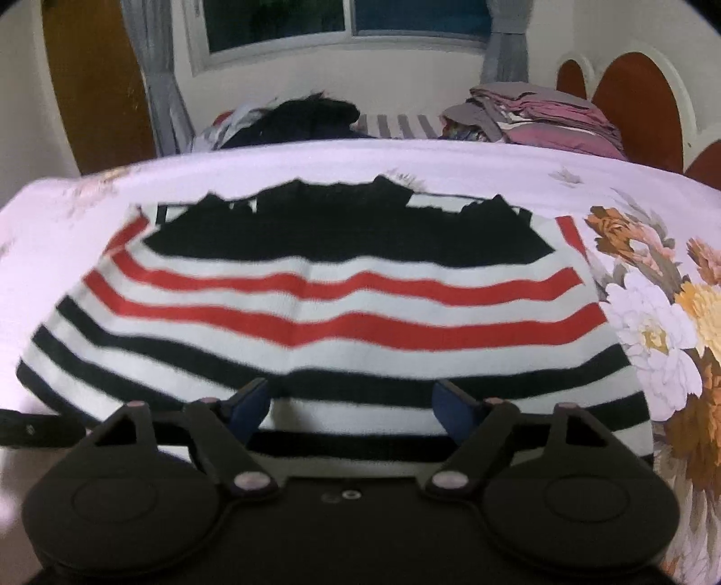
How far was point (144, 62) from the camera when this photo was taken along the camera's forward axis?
3.896 ft

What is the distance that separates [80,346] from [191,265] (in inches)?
4.58

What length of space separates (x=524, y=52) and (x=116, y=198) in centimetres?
188.2

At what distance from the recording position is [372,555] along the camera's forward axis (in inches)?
1.55

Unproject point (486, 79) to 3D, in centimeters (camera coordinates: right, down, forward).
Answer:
(69.6, -119.4, 137.9)

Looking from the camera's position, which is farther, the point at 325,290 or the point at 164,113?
the point at 164,113

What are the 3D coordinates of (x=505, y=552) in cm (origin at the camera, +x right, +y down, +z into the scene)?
(2.3, 3.7, 3.6)

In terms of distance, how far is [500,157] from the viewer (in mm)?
402

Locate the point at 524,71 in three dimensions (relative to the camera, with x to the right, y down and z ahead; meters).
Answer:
(0.905, -1.246, 1.291)

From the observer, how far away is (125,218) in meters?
0.299

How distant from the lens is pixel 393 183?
334 mm

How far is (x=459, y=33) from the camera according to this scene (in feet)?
4.185

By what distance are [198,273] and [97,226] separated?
27.9cm

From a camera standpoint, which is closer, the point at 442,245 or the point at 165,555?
the point at 165,555

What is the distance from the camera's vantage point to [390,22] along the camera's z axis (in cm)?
127.5

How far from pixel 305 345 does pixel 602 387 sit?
0.576ft

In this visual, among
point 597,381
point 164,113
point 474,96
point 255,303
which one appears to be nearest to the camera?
point 597,381

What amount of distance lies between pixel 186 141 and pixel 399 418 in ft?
6.657

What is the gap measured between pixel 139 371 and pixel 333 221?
0.675ft

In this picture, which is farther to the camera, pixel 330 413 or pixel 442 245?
pixel 442 245

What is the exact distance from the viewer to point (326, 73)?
1457 millimetres

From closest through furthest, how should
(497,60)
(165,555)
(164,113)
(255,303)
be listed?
(165,555) → (255,303) → (497,60) → (164,113)

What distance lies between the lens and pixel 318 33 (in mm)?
1325
